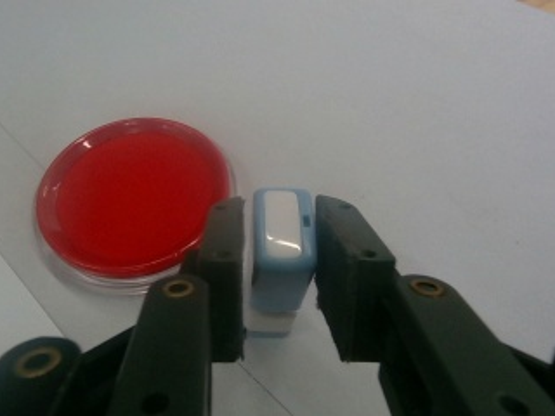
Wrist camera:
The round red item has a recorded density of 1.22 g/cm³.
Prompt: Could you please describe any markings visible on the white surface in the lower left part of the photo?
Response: Thin, dark straight lines run across the white surface there.

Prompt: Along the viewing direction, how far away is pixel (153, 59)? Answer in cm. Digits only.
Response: 21.1

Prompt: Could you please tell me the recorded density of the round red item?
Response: 1.22 g/cm³

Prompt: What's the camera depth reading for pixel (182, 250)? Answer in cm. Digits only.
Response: 13.2

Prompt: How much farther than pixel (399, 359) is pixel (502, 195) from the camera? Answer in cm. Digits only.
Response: 10.8

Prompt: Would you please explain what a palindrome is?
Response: A palindrome is a word or phrase that reads the same forwards and backwards, such as "level".

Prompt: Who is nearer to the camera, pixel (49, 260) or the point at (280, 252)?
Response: point at (280, 252)

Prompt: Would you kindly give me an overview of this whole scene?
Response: Two dark gripper fingers reach in from the bottom of the photo, with a small light blue and white object between them. To the left is a round red item with a clear rim, and everything rests on a plain white surface.

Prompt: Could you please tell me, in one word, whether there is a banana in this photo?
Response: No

